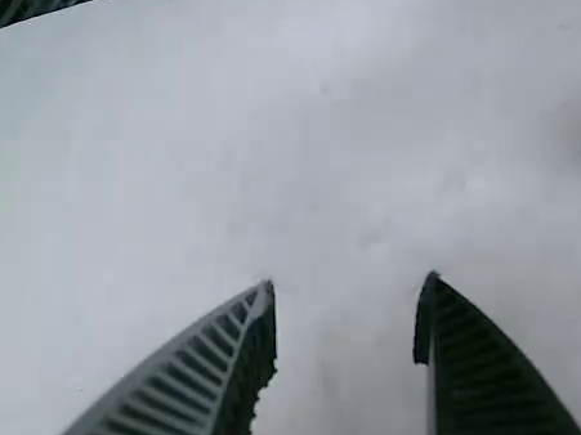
is the spot at (85,346) behind the spot at (513,175) depth-wise
(yes/no)

yes

Work out how far the spot at (354,166) is from the camera's viewpoint. Roughly is fine. Write numbers in words.

twenty-five centimetres

What is the depth value of the spot at (254,139)? Roughly is fine. Write numbers in words.

twenty-eight centimetres

So how far away from us is the spot at (369,359) in this picture? Roughly is fine. Write numbers in words.

twenty centimetres

For the log: distance between the spot at (254,139) and the spot at (354,166)? Roughly is fine. Write numbers in words.

six centimetres

Depth of the spot at (291,178) from the viewer? Roughly is fine. Write numbers in words.

twenty-six centimetres

